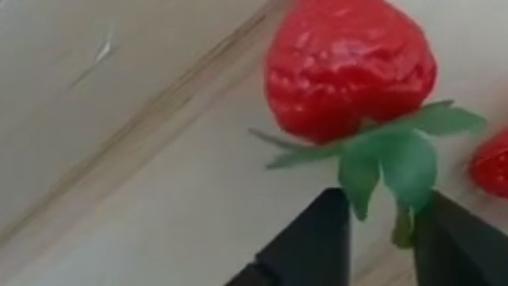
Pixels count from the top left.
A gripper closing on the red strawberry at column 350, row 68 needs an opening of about 2.7 centimetres.
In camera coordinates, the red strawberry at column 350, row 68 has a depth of 9.9 centimetres.
